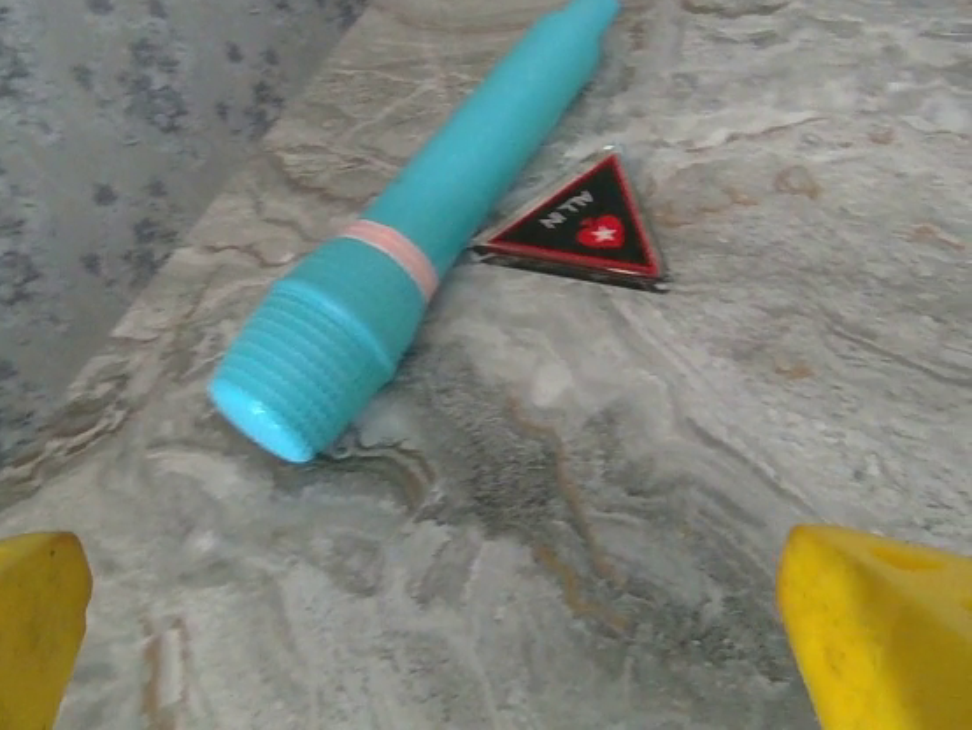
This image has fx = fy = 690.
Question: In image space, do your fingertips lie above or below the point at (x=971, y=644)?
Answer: above

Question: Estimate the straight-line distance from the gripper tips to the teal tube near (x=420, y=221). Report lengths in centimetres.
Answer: 14.0

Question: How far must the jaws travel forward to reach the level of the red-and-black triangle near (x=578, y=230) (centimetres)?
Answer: 15.1

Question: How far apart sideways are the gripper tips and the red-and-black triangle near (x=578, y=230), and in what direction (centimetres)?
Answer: 5.0 right

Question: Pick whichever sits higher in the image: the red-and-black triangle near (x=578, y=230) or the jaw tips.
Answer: the red-and-black triangle near (x=578, y=230)

